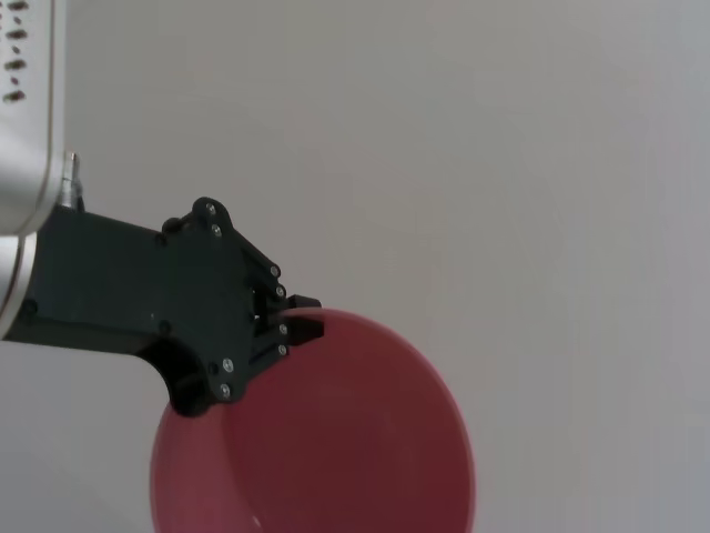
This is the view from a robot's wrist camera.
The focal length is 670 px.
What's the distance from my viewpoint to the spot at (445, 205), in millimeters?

571 millimeters

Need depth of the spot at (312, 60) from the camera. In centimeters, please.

62.6 centimeters

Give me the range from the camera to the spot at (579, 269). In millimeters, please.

552 millimeters

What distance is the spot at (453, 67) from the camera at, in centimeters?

63.0 centimeters

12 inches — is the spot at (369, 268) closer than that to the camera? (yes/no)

no

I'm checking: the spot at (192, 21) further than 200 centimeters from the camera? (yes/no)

no

